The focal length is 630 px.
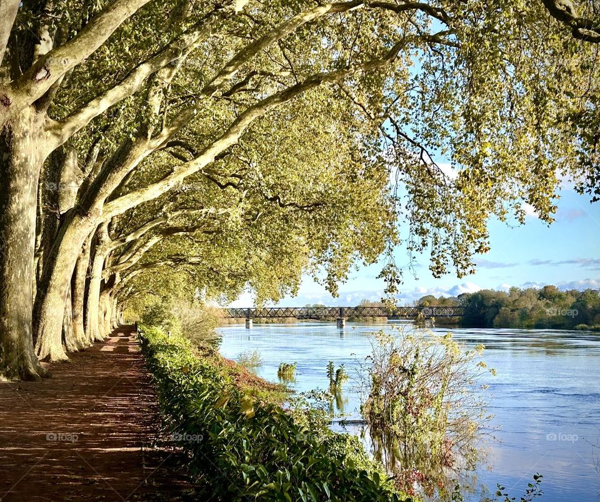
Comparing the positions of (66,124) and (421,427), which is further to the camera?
(421,427)

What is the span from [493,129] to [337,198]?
879cm

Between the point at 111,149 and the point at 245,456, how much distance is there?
46.5 feet

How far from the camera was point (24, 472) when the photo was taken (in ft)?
21.2

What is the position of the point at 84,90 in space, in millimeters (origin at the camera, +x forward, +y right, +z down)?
(14203, -4886, -3628)

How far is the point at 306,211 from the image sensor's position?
20.9 meters

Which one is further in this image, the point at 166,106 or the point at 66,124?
the point at 166,106

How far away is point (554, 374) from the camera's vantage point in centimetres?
2888

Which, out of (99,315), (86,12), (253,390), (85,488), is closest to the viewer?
(85,488)

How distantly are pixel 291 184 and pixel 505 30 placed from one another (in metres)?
10.4

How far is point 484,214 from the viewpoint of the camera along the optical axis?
1380 cm

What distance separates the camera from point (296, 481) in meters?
4.01

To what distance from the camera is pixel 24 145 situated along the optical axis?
12.0m

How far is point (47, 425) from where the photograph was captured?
356 inches

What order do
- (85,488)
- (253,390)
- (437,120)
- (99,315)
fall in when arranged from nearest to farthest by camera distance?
(85,488), (253,390), (437,120), (99,315)

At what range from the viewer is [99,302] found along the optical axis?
34156 millimetres

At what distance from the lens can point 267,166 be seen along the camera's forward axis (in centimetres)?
1958

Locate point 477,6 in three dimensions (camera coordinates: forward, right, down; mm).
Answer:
(10844, 3072, -4217)

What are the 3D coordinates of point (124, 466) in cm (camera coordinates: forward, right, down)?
(700, -195, 239)

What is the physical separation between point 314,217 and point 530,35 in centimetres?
1030

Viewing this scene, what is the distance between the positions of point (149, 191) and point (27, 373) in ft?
17.2

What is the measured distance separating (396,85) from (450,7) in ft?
12.4

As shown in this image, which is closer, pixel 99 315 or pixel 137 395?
pixel 137 395
